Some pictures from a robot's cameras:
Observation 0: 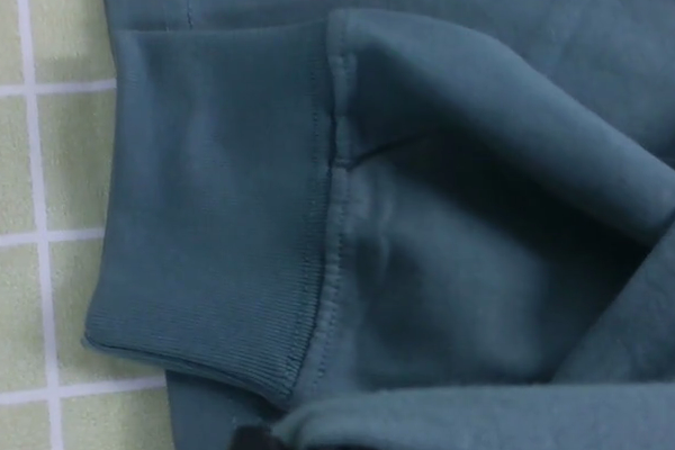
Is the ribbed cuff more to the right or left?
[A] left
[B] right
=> A
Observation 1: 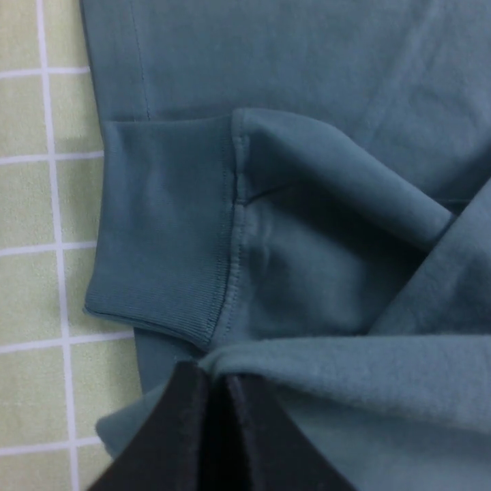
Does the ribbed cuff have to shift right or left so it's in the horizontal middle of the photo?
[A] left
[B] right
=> B
